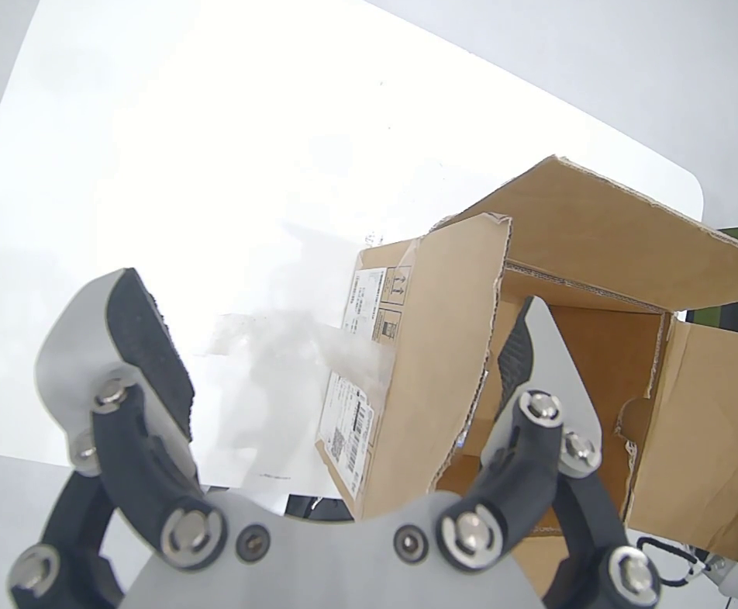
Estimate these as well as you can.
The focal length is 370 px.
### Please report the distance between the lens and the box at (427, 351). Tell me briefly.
Roughly 0.233 m from the viewpoint.

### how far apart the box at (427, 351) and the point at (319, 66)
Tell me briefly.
I'd say 0.365 m.

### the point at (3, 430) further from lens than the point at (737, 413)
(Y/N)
N

